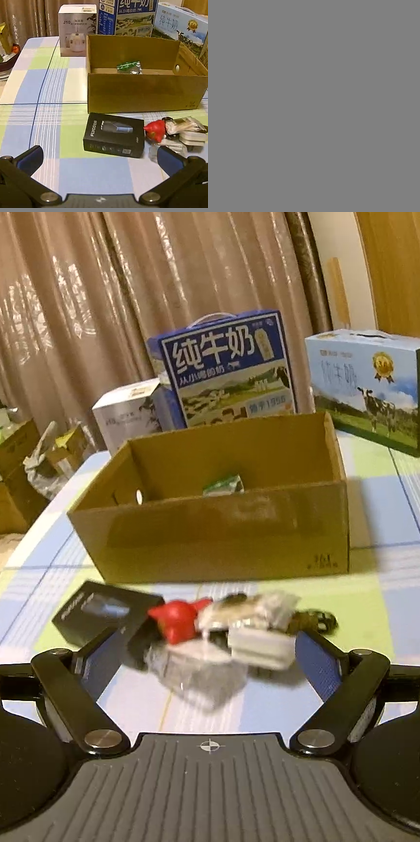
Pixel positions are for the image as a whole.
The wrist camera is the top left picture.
Question: Is the cardboard box seen at (147, 94) nearer the camera than the black box seen at (114, 135), or is it the reverse?
Answer: the black box

Question: what length is the black box seen at (114, 135)
[m]
Answer: roughly 0.127 m

Question: In three-dimensional space, how far apart are the cardboard box seen at (147, 94) and the black box seen at (114, 135), in m?
Answer: roughly 0.140 m

Question: Quick check: width of the black box seen at (114, 135), in m?
Answer: roughly 0.088 m

